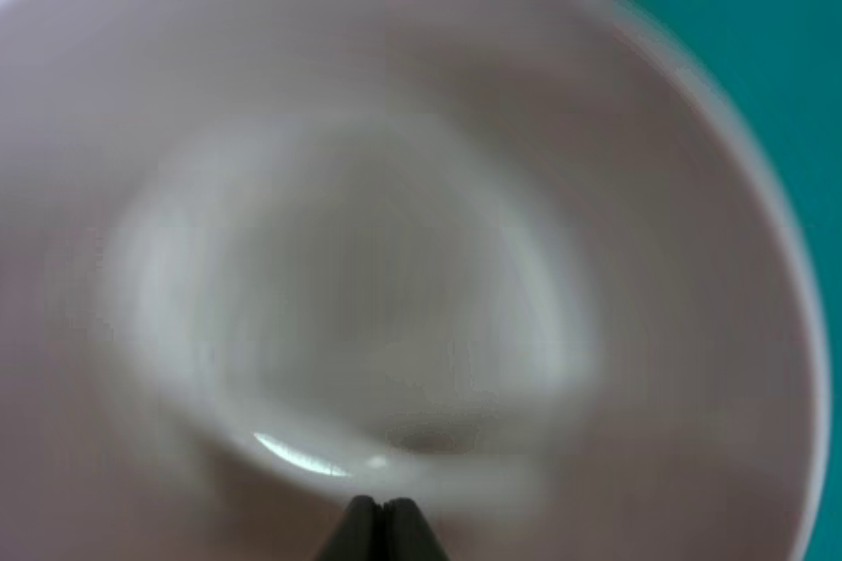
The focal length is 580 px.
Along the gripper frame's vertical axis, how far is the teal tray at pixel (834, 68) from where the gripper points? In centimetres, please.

6.9 centimetres up.

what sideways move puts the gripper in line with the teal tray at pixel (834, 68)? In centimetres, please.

8.0 centimetres right.

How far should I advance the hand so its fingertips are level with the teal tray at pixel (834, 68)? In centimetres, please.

Approx. 3.8 centimetres.

